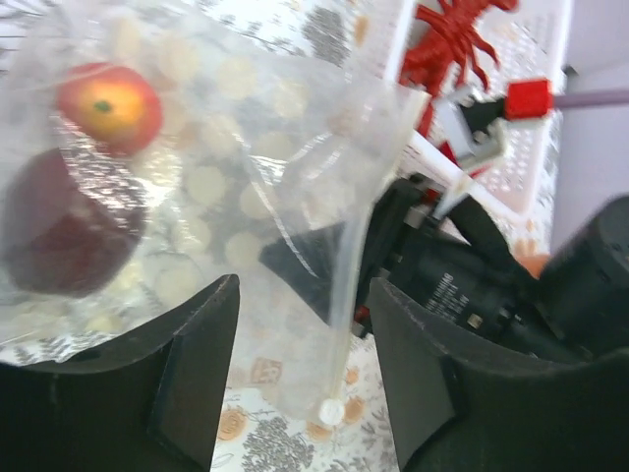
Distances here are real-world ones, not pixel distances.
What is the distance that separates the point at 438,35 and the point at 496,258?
329 millimetres

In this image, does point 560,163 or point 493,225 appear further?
point 560,163

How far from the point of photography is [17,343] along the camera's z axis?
0.244 m

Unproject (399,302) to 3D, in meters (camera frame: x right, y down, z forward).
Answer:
(0.027, 0.018, 0.113)

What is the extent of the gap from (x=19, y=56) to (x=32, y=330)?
17.6 centimetres

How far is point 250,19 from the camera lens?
13.29 inches

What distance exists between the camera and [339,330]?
0.753 feet

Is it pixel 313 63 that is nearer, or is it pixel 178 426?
pixel 178 426

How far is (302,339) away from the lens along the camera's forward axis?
1.236 ft

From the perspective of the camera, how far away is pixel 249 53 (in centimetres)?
33.8

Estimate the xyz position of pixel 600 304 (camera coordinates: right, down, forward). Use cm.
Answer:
(11.9, 2.6, 15.4)

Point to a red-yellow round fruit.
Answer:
(108, 103)

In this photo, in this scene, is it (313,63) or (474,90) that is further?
(313,63)

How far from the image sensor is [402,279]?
21.4 centimetres

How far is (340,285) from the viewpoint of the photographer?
231 millimetres

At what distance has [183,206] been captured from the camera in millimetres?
306

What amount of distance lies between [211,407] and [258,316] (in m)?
0.238

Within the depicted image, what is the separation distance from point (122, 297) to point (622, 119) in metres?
0.852
